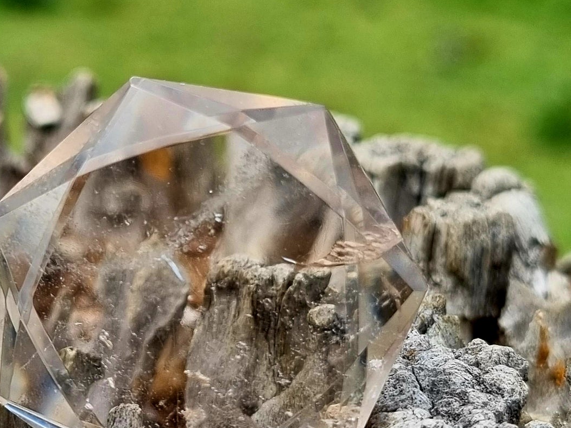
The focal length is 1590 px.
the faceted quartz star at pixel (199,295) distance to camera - 0.209 m
